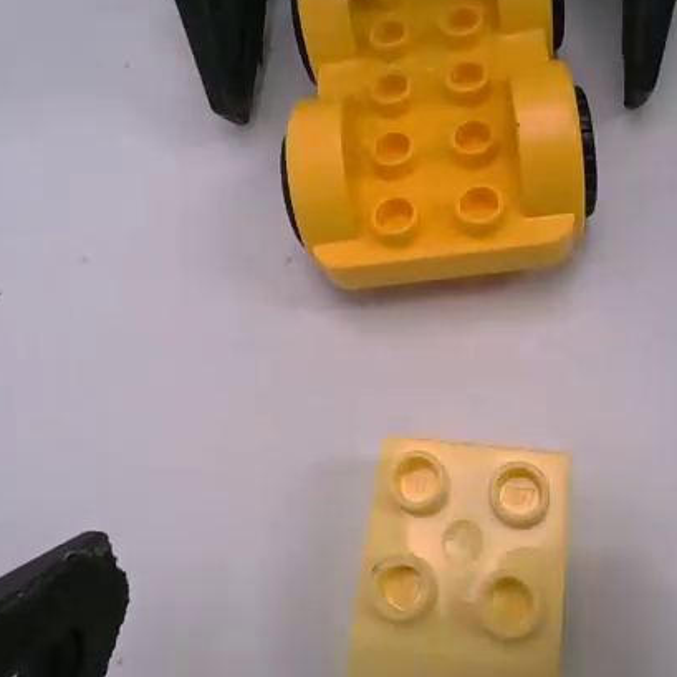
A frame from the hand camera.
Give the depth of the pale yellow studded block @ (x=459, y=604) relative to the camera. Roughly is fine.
Roughly 10 centimetres
